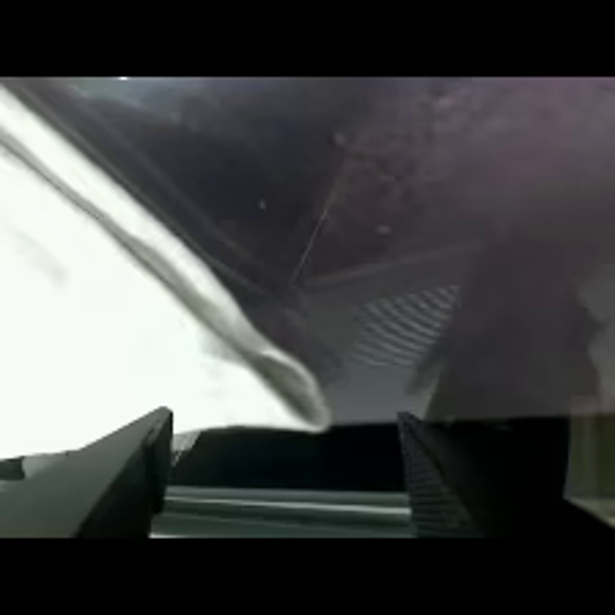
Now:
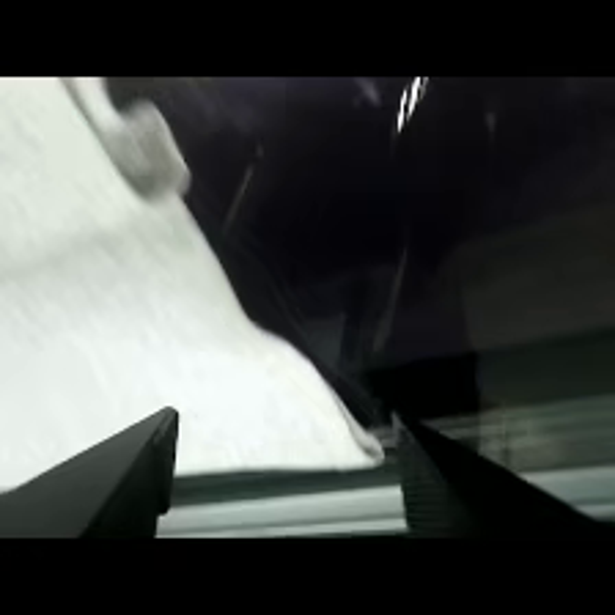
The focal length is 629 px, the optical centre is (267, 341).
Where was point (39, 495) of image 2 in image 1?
on the gripper
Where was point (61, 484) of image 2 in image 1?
on the gripper
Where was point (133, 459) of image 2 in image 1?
on the gripper
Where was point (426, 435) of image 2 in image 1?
on the gripper
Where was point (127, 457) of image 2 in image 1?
on the gripper
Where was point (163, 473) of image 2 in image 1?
on the gripper
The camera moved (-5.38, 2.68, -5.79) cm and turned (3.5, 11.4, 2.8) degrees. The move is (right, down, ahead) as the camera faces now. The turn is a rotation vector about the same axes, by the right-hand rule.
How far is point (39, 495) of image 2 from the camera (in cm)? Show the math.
Same point in image 1: it moves with the camera, so can't triangulate
Estimated depth ≈ 10.9 cm
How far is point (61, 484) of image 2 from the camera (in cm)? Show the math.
Same point in image 1: it moves with the camera, so can't triangulate
Estimated depth ≈ 11.4 cm
